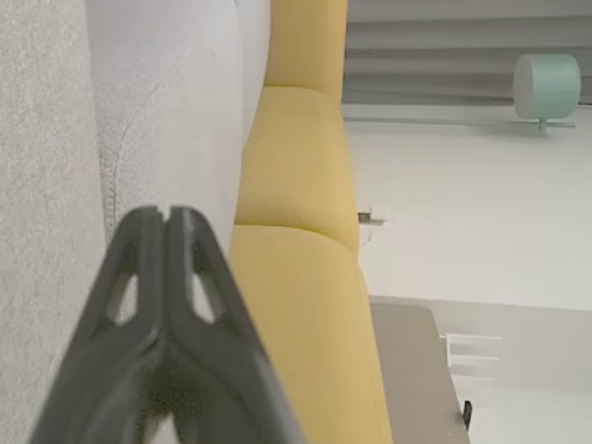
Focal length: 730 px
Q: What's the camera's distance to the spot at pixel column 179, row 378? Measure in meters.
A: Around 0.08 m.
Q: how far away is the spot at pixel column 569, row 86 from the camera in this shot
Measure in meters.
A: That's 3.30 m.
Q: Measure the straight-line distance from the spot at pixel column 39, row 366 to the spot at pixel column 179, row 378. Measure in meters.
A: 0.23 m or so.
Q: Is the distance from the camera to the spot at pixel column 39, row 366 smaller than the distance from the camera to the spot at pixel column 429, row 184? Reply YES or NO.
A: YES
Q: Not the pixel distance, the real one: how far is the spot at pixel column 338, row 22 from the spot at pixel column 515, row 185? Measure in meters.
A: 0.92 m
